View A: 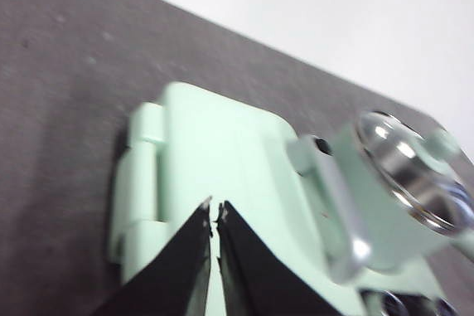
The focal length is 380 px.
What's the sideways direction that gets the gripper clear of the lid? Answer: left
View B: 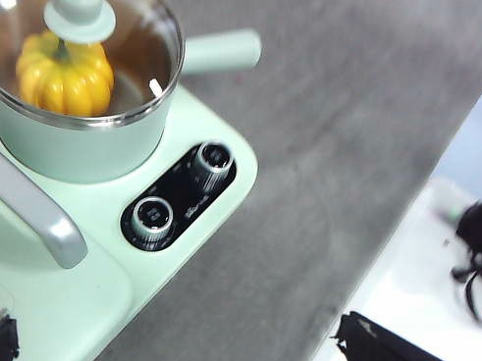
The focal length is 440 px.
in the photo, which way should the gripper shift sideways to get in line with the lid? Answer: left
